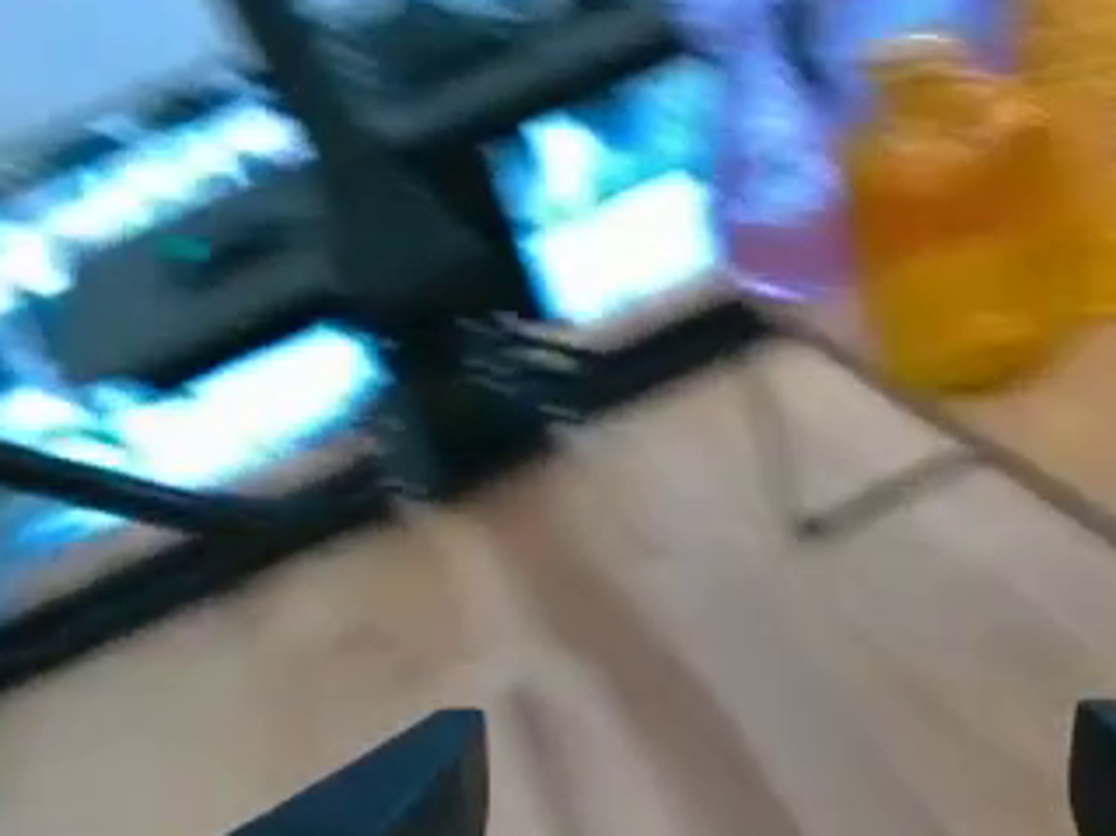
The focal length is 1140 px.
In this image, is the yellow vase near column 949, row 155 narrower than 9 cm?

Yep.

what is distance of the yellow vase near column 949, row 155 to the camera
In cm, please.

Approx. 30.5 cm.

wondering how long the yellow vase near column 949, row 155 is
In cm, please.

Approx. 9.8 cm.

